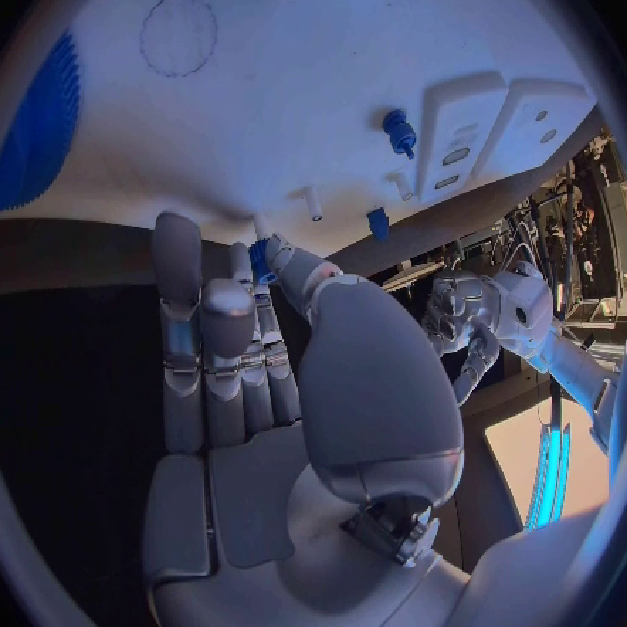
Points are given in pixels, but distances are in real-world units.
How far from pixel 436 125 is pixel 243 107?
0.333ft

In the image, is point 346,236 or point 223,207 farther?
point 346,236

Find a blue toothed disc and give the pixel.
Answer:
(34,131)

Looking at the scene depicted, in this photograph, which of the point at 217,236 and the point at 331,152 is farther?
the point at 217,236

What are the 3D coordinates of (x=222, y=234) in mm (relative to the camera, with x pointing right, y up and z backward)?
(-70, 49, -132)

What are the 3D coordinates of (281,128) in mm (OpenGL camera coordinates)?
(-14, 68, -71)

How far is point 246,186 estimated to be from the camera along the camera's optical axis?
98 millimetres

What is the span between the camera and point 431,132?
0.082 meters

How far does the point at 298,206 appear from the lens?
138mm

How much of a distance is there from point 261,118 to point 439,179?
151mm

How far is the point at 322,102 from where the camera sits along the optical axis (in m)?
0.064

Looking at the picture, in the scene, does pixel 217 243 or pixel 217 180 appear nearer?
pixel 217 180

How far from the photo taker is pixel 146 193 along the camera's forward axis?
66 mm

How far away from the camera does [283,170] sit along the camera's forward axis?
0.098m

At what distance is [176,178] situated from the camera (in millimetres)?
69

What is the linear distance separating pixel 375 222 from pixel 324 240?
0.212 ft

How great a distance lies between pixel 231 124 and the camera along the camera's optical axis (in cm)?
6.0

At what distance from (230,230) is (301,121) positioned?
0.086 meters
